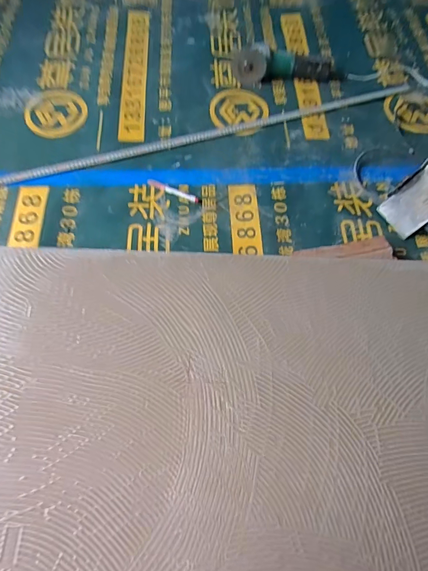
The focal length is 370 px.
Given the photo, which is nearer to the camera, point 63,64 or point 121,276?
point 121,276

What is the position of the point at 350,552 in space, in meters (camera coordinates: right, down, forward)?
(0.204, 0.399, 0.547)

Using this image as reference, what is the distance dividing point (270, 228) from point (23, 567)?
0.741 metres

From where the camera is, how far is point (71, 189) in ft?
2.835

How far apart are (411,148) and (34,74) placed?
3.401 feet

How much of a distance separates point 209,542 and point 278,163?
2.636 ft

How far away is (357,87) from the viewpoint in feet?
3.418

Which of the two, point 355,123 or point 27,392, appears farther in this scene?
point 355,123

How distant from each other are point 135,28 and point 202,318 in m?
0.980

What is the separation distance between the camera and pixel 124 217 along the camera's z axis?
84.2 cm

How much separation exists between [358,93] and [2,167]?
96.7cm

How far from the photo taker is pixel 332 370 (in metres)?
0.653

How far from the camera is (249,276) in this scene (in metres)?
0.726

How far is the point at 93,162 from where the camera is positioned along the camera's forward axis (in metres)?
0.909

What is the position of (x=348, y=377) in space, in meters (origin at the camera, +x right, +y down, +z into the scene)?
(0.238, 0.163, 0.648)

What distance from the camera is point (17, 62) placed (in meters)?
1.037

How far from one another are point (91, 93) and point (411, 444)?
1111 mm

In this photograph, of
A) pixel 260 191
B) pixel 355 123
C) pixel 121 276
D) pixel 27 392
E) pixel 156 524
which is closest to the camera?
pixel 156 524

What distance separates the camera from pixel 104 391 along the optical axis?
0.624 meters

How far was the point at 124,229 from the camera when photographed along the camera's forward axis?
2.717 ft

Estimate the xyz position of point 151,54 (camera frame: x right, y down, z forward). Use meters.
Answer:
(-0.186, -0.680, 1.078)

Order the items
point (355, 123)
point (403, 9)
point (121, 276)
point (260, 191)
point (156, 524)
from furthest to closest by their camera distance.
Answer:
point (403, 9)
point (355, 123)
point (260, 191)
point (121, 276)
point (156, 524)

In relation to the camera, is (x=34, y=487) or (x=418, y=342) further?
(x=418, y=342)
